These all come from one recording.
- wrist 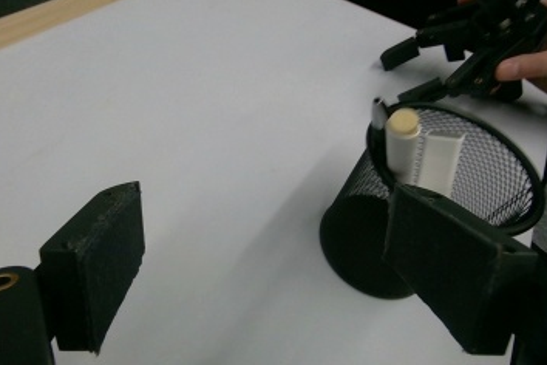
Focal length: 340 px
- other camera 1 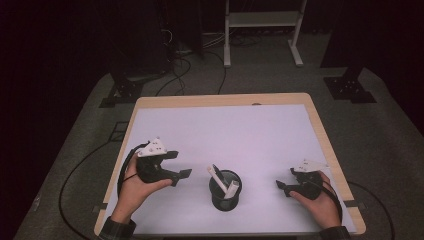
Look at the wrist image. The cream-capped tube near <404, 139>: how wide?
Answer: 1.1 cm
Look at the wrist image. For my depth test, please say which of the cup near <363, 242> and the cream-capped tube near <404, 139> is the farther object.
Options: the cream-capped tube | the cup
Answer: the cup
